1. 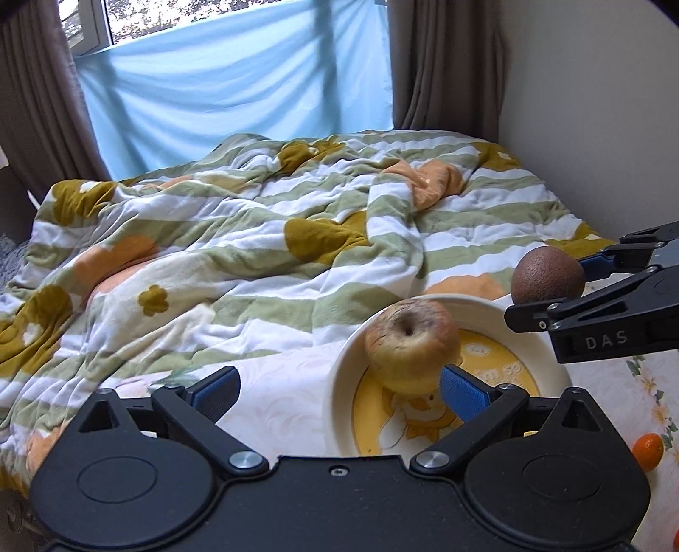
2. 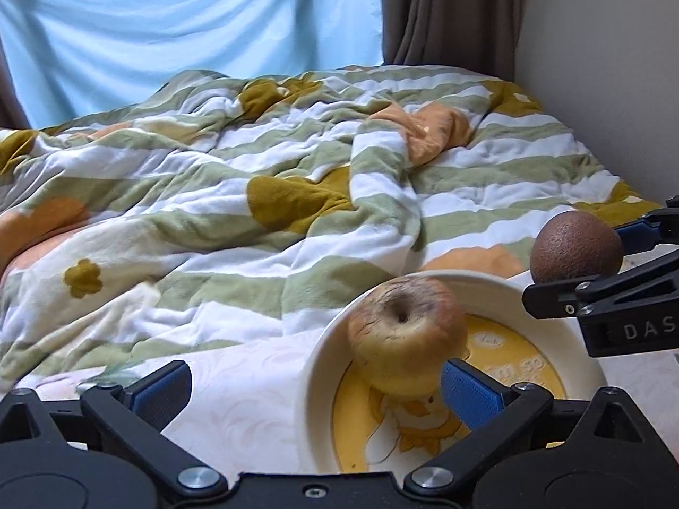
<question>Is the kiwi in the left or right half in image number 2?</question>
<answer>right</answer>
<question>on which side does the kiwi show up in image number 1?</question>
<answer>right</answer>
